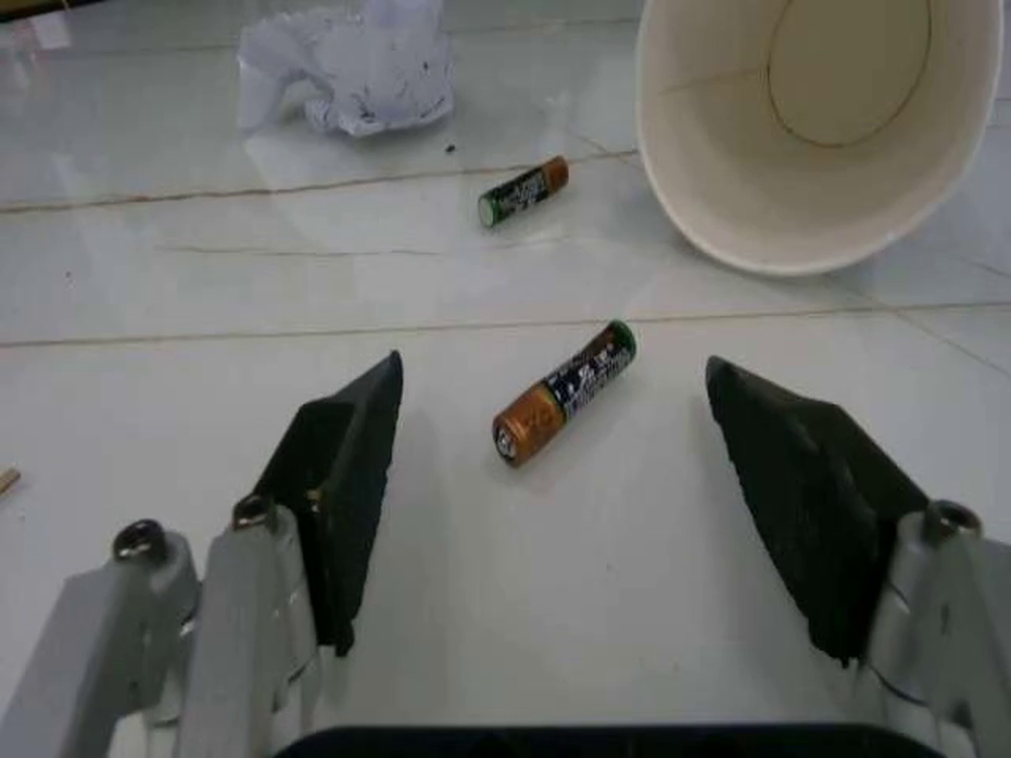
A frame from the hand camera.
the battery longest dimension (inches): 1.8
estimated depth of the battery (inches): 5.0
